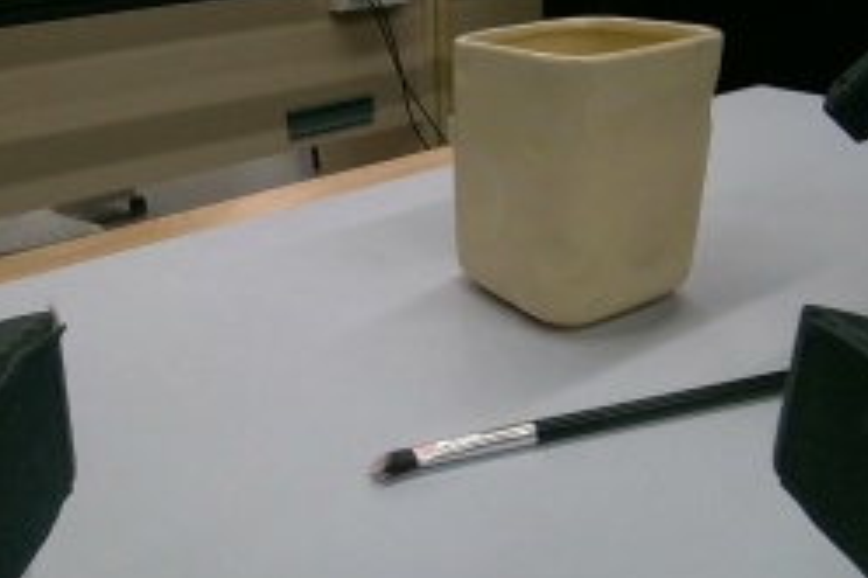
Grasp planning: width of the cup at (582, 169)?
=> approximately 0.097 meters
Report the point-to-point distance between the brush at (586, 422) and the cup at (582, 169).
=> approximately 0.089 meters
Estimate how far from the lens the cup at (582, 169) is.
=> approximately 0.272 meters
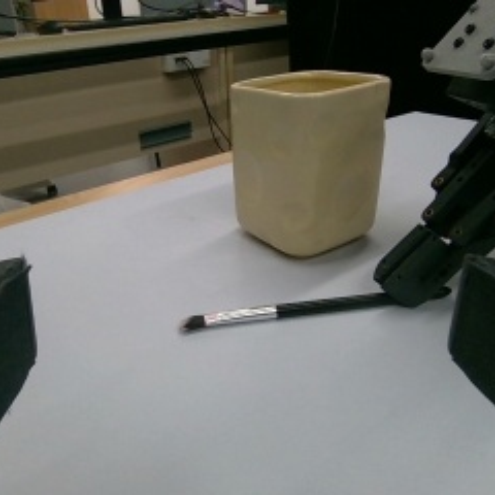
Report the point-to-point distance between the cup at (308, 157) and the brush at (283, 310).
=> approximately 0.091 meters
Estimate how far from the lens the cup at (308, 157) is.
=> approximately 0.265 meters
